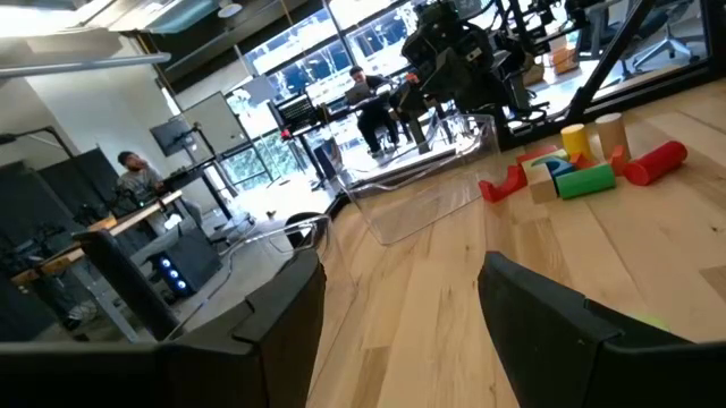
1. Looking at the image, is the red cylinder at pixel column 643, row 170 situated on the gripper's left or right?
right
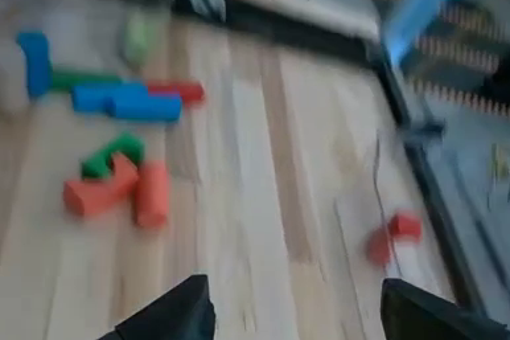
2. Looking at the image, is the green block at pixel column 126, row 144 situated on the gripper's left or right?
left
